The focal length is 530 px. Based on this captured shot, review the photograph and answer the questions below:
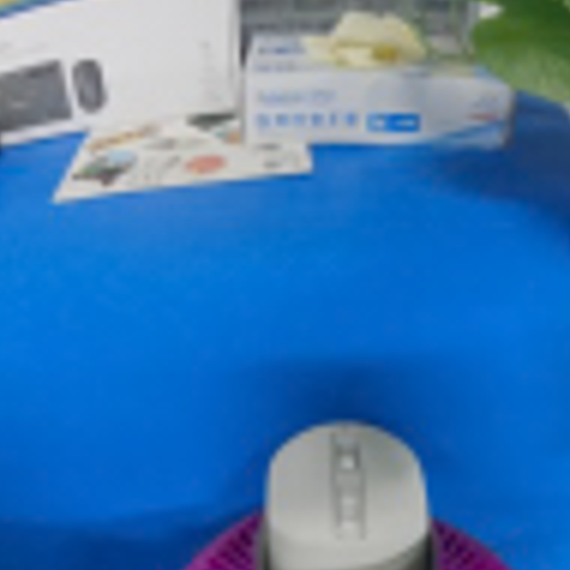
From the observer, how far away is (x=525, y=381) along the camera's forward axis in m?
0.239

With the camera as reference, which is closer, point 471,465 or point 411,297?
point 471,465

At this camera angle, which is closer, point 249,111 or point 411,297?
point 411,297

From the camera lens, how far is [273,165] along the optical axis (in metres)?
0.400

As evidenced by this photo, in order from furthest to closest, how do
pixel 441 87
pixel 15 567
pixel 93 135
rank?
1. pixel 93 135
2. pixel 441 87
3. pixel 15 567

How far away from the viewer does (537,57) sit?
0.681 feet

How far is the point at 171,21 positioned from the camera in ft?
1.366

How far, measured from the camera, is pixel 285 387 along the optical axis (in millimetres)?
246

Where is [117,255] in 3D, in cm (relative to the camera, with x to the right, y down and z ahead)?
(-11.0, -2.1, 33.2)

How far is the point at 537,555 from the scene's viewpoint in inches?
6.78

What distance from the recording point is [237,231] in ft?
1.120

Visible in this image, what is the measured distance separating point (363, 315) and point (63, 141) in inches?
14.43

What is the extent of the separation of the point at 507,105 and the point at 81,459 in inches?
15.59

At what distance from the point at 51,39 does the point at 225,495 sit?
0.428 metres

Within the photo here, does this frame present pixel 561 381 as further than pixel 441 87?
No

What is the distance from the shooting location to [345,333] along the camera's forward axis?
0.887ft

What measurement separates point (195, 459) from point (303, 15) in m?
0.441

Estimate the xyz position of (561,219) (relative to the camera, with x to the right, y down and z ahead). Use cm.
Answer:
(19.6, -5.1, 33.9)

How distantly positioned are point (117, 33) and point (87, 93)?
0.068m

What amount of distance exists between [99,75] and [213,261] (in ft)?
0.854

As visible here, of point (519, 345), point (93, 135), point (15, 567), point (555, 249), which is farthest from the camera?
point (93, 135)

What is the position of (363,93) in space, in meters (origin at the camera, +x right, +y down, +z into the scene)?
(0.058, -0.152, 0.392)

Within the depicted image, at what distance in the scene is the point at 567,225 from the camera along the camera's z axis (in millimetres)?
335
